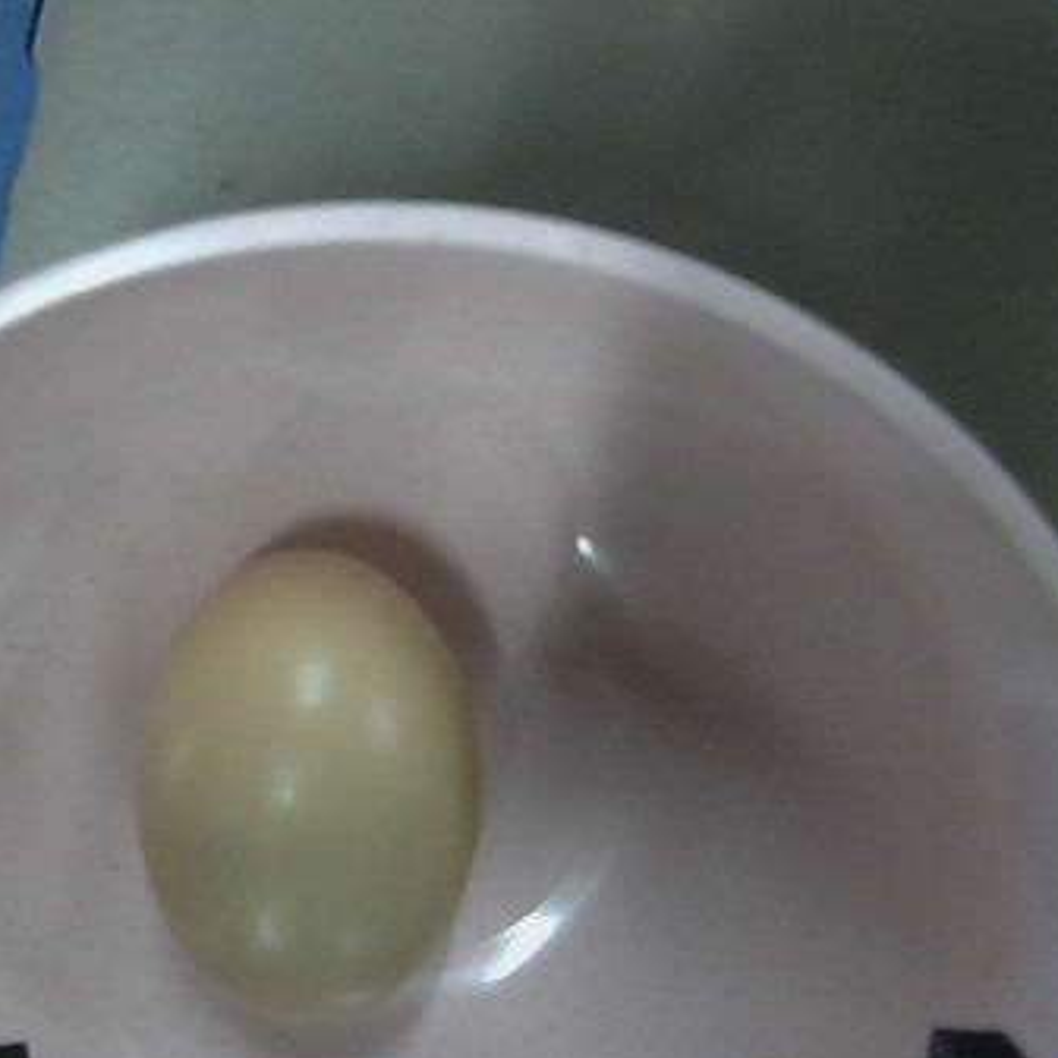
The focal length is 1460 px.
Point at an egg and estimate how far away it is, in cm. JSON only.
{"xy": [310, 785], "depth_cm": 16.8}
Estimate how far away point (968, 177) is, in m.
0.186
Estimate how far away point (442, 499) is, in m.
0.184
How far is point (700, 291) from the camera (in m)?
0.121
